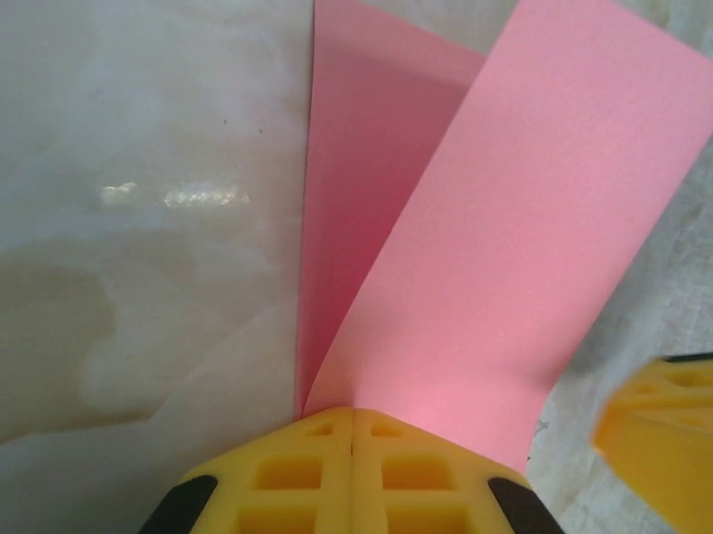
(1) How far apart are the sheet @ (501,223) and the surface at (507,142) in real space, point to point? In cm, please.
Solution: Approximately 2.0 centimeters.
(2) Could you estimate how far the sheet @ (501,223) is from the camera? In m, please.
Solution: Approximately 0.113 meters.
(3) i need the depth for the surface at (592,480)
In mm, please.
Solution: Approximately 206 millimeters.
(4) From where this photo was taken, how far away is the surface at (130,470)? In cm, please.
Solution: Approximately 6.7 centimeters.
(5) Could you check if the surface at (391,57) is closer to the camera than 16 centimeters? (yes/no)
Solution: Yes.
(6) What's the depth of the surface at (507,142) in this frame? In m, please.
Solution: Approximately 0.107 meters.
